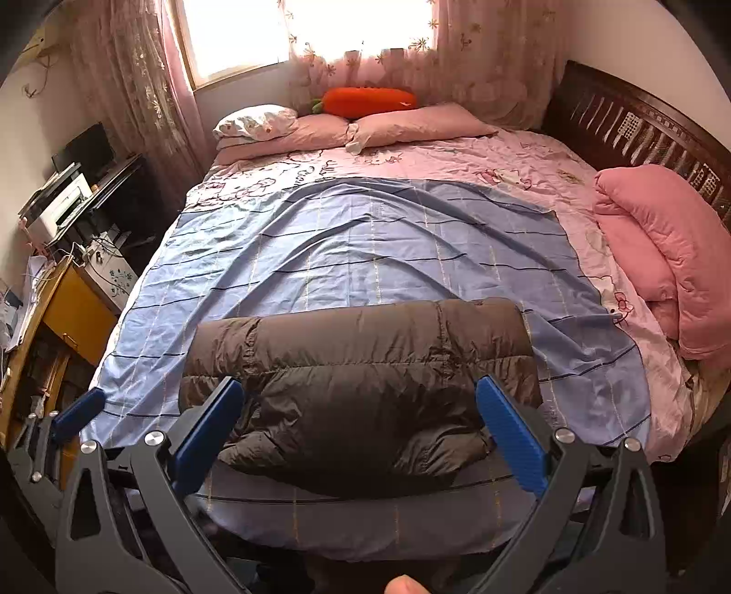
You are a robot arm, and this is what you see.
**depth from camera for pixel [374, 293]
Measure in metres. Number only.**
0.60

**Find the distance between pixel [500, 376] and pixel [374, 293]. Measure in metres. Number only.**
0.32

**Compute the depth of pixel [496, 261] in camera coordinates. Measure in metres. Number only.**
0.62

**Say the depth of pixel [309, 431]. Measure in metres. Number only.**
0.32

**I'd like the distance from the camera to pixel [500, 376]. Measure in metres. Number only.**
0.35

